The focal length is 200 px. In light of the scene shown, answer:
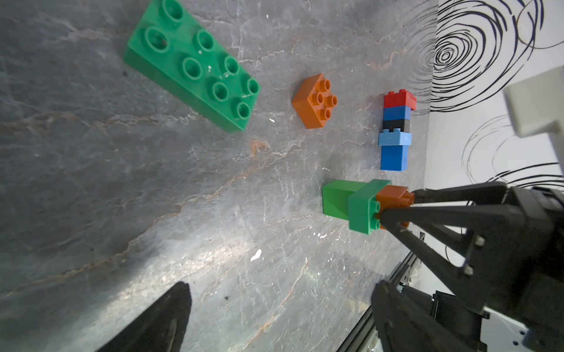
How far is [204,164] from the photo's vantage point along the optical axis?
0.126 meters

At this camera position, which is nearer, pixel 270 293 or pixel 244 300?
pixel 244 300

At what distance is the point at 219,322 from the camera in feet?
0.470

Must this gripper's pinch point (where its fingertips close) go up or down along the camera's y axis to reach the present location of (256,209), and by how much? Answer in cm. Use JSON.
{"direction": "up", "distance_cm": 2.6}

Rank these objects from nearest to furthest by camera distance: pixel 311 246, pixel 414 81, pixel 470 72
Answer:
pixel 311 246
pixel 414 81
pixel 470 72

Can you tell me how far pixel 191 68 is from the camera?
97 mm

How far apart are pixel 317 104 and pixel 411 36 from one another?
39.2cm

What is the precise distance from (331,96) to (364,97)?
0.416 ft

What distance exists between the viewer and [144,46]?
0.083m

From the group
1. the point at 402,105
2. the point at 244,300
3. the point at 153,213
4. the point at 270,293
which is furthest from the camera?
the point at 402,105

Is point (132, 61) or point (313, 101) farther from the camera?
point (313, 101)

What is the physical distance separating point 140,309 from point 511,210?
222 millimetres

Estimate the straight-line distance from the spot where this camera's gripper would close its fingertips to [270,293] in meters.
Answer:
0.095

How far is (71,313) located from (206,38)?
137mm

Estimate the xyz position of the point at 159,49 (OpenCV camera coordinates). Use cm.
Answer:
(-5.3, -5.3, 8.7)

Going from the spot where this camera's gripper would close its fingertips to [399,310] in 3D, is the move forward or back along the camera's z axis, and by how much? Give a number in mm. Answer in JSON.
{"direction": "back", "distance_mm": 21}

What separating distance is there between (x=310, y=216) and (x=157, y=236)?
0.142 m

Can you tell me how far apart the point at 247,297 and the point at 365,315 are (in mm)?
289

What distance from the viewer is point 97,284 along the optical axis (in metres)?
0.094

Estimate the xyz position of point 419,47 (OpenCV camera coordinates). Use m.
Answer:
(0.314, -0.275, 0.443)

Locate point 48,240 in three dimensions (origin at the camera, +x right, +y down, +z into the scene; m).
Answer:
(-0.097, 0.024, 0.082)

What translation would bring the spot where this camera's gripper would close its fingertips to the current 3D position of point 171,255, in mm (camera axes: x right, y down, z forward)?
(-64, -8, 22)

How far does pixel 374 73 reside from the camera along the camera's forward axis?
0.951 feet

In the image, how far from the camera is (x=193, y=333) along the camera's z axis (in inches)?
5.11

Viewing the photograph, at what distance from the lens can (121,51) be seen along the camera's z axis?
94 mm

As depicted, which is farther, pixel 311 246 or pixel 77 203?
pixel 311 246

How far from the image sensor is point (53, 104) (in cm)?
8.0
